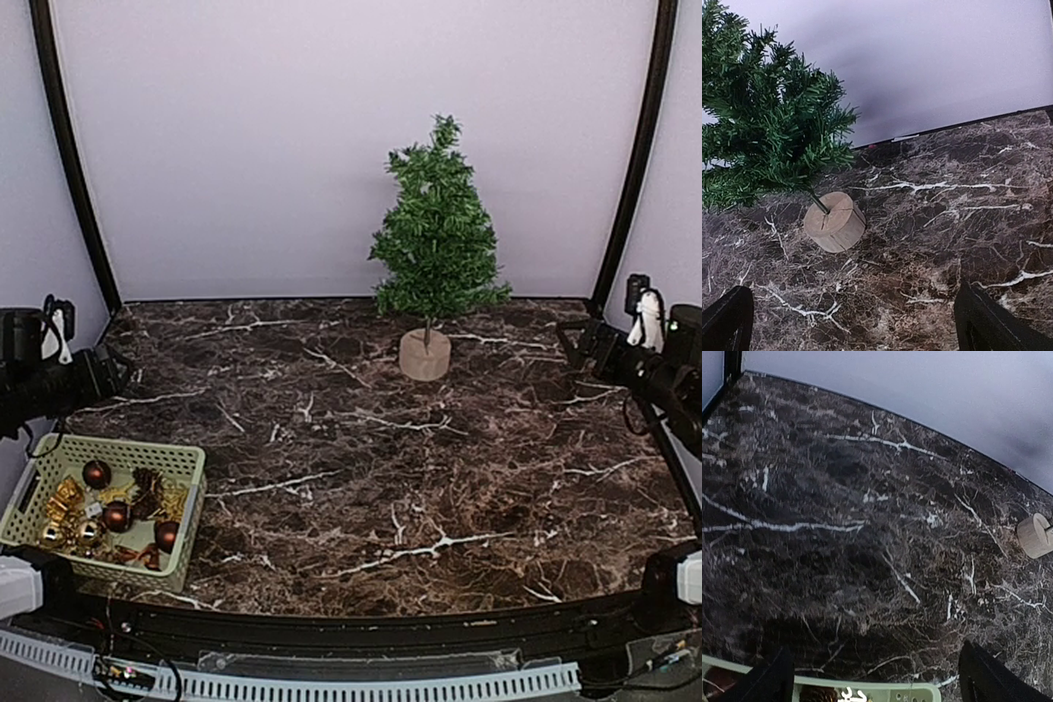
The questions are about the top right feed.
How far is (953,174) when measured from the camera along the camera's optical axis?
41.8 centimetres

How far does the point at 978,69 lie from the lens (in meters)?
0.430

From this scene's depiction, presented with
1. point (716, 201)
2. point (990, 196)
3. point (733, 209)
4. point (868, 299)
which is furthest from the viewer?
point (733, 209)

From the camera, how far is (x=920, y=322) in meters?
0.272

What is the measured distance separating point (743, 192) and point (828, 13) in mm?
354

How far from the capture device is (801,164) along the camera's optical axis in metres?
0.252

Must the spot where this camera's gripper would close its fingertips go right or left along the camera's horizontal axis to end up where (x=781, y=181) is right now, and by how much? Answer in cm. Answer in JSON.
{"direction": "left", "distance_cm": 8.6}

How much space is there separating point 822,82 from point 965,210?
0.267 m

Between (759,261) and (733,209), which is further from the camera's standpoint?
(733,209)

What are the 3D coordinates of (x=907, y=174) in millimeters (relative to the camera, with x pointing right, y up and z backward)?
(55, 1, -461)

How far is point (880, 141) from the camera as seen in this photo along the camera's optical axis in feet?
1.942

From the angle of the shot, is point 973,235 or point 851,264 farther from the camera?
point 851,264

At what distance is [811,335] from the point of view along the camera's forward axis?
0.307m

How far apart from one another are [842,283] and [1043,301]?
283mm

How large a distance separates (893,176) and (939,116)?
173 millimetres

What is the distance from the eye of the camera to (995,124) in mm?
454

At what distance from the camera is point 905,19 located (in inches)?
15.16

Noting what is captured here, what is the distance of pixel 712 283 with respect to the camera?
0.457 m

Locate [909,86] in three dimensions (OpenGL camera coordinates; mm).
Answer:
(66, 180, -482)

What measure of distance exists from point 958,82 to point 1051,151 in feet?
0.722

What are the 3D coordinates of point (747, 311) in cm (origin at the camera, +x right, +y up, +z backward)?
(-5.4, -5.8, -8.5)

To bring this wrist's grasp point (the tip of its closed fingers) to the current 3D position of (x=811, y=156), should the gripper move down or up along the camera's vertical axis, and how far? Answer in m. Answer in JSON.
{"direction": "up", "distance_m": 0.070}

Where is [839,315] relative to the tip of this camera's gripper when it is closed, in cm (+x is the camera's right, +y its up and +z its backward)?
(-4.2, -14.8, -22.4)

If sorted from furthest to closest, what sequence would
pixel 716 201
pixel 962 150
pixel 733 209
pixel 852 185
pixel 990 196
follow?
pixel 733 209 → pixel 852 185 → pixel 962 150 → pixel 990 196 → pixel 716 201

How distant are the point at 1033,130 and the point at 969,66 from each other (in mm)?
170

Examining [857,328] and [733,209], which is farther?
[733,209]

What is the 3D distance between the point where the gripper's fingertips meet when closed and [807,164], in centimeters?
18.9
